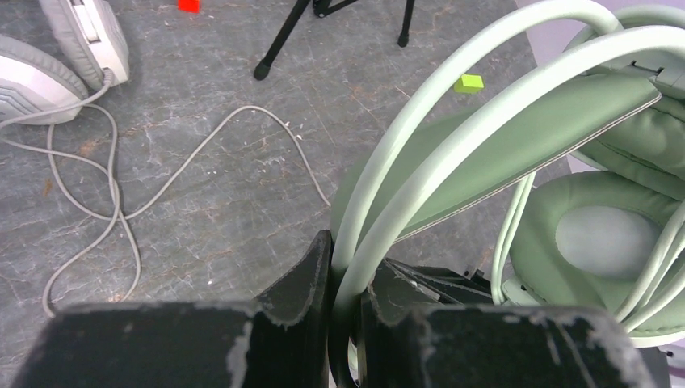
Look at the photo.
- To move the headset at pixel 41,85 away from the middle of the image, do I slide it left or right?
- Left
- Moving the round cushion at pixel 567,283 the least distance sideways to touch a side border, which border, left or right, would it touch?
- Right
- For a narrow frame that holds only half the photo, left or right, which half should go in so the headset at pixel 41,85 is included?
- Left
